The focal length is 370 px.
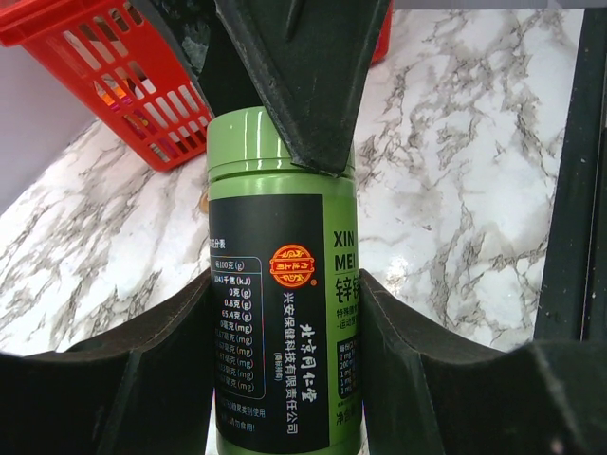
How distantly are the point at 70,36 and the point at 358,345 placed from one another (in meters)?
0.39

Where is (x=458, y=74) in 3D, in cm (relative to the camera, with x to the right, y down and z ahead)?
(20.6, -21.3, 49.9)

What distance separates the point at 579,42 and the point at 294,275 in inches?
23.09

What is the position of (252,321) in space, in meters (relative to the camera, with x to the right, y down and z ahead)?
(-0.015, 0.025, 0.102)

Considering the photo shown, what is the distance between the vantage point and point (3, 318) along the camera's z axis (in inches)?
17.47

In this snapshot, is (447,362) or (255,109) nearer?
(447,362)

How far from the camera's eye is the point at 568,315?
31.1cm

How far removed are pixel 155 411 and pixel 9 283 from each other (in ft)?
1.73

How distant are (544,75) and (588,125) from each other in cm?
9.7

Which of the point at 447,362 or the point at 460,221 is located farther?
the point at 460,221

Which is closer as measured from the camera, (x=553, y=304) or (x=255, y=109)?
(x=255, y=109)

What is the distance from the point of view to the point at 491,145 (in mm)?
421

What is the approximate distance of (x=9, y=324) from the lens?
43.6 cm

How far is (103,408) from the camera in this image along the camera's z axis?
0.06 metres

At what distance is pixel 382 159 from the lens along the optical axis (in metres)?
0.45

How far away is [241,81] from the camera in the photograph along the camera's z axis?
0.462ft

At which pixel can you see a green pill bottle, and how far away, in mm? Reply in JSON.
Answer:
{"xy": [280, 284], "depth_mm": 101}

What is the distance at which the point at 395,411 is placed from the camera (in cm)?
7.8
